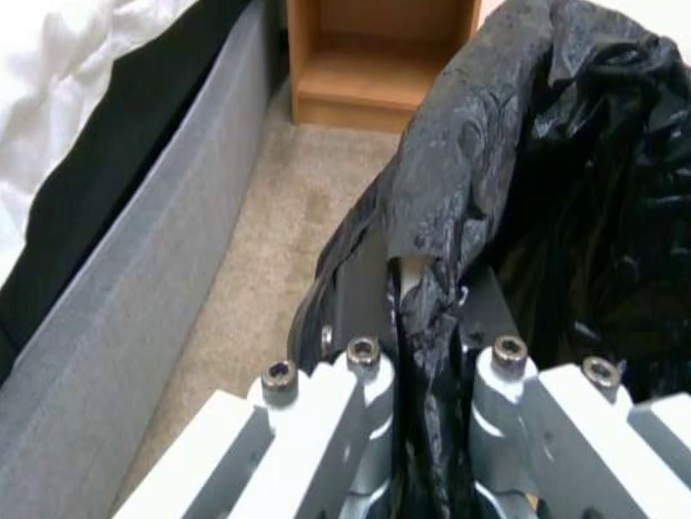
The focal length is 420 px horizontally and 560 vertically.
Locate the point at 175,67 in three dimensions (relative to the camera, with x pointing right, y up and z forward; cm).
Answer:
(-23.9, 20.5, 61.0)

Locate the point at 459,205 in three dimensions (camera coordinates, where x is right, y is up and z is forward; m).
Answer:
(0.031, 0.011, 0.111)

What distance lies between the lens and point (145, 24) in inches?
16.76

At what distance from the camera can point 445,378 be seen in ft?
0.33

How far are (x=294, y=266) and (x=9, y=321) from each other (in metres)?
0.41

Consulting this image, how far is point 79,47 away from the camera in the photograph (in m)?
0.33

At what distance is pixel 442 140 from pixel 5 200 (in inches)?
11.19

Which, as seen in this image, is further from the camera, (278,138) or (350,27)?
(350,27)

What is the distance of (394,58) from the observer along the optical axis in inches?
41.76

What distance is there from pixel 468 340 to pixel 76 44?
345 mm

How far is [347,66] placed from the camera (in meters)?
1.03

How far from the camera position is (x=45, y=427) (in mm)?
384

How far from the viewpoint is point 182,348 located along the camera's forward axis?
0.62 metres

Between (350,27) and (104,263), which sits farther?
(350,27)

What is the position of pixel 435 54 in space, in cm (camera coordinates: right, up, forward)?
(23.7, 40.0, 108.1)

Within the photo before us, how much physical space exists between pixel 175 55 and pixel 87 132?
19.9cm

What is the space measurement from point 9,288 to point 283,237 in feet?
1.43

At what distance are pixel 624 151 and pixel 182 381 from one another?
571mm

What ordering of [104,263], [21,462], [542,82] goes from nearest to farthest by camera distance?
[542,82]
[21,462]
[104,263]

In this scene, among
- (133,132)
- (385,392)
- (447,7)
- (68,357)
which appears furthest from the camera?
(447,7)

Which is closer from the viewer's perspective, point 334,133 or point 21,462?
point 21,462

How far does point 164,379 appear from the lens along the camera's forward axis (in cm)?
57.7

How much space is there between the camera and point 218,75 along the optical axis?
0.73 meters
